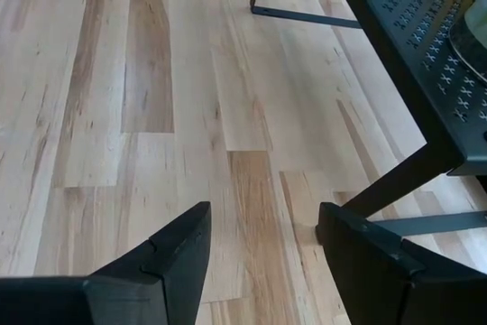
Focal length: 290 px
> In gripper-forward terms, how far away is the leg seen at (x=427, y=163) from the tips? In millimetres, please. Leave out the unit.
28
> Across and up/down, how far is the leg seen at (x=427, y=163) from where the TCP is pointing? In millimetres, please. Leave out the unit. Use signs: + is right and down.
75, -9
